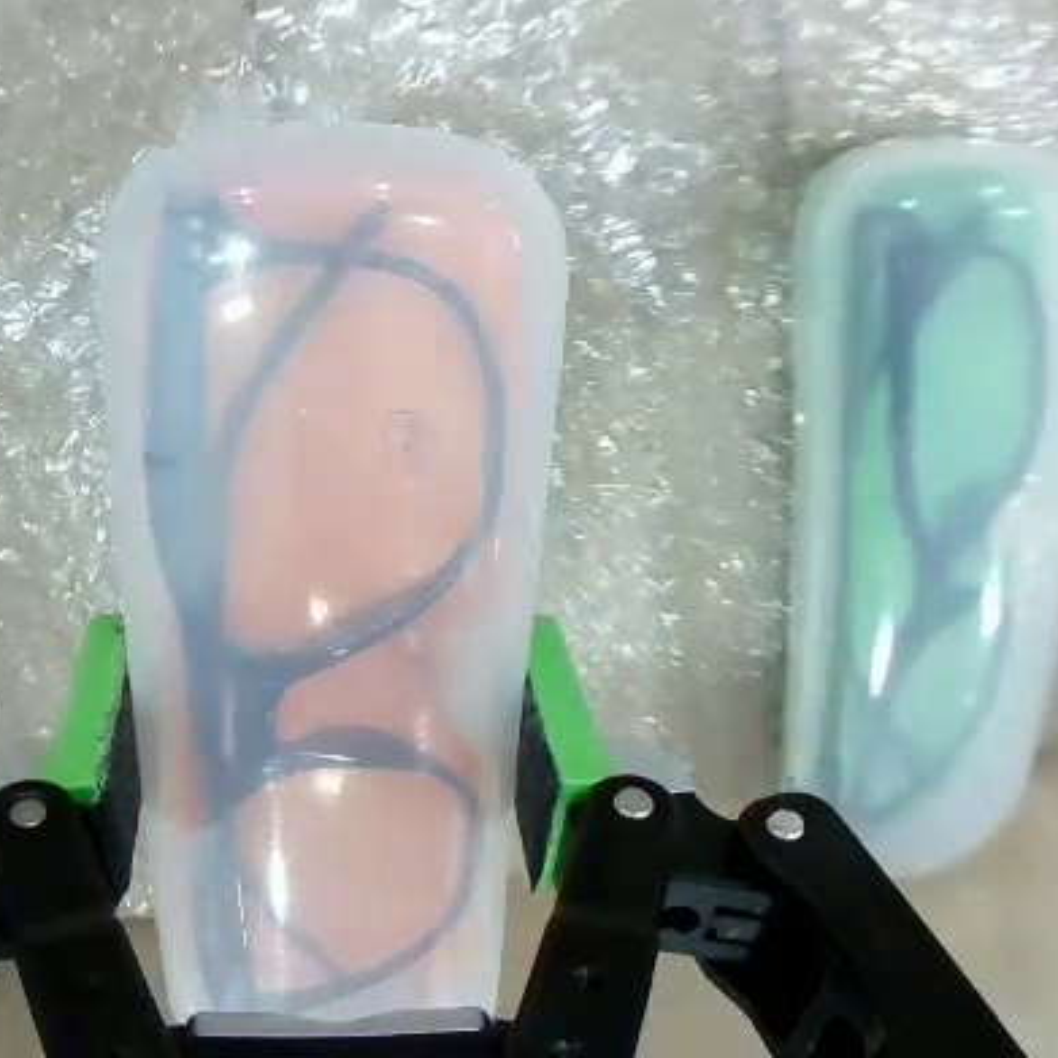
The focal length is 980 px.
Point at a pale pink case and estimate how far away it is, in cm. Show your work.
Location: (331, 575)
Opposite edges: (119, 579), (538, 557)
Apparent size = √((538 − 119)² + (579 − 557)²) = 420 px
Actual size ≈ 6.0 cm
Distance = focal length × actual size ÷ apparent size = 980 × 6.0 ÷ 420 = 14.0 cm
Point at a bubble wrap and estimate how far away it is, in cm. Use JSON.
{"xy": [610, 31], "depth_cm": 16.4}
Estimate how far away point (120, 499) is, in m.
0.133
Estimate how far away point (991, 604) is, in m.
0.173
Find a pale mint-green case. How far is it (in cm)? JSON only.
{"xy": [921, 545], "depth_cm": 16.6}
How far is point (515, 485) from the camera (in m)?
0.136
